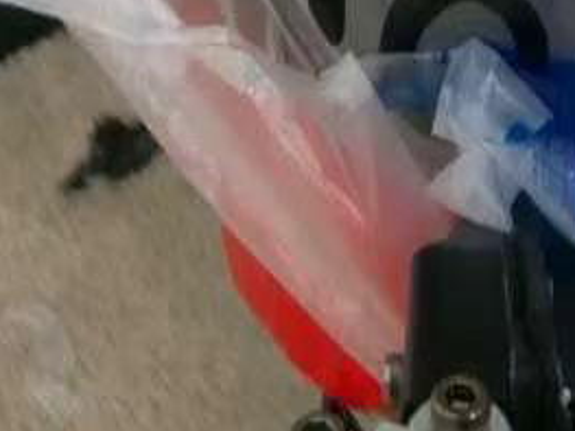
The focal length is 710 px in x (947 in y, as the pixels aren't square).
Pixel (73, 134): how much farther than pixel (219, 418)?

8.5 cm

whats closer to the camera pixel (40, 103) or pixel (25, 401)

pixel (25, 401)

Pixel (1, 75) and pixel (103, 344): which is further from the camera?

pixel (1, 75)

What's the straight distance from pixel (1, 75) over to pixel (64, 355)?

16.2 cm

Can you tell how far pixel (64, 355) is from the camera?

42.8 cm

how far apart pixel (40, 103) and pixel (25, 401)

15.2 cm

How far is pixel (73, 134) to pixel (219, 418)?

17.6 cm

